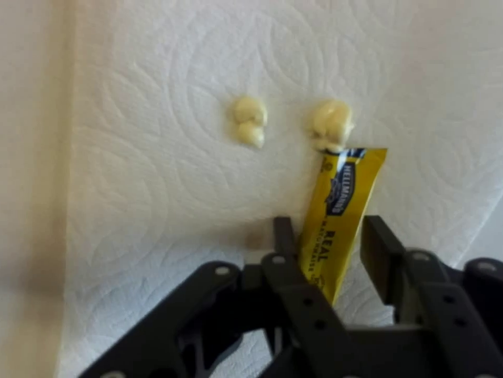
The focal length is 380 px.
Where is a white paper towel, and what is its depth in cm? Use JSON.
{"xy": [450, 71], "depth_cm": 13.5}
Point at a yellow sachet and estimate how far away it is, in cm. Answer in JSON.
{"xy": [350, 168], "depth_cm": 14.5}
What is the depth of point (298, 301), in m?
0.097
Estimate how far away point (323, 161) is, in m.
0.144
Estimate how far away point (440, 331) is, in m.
0.085
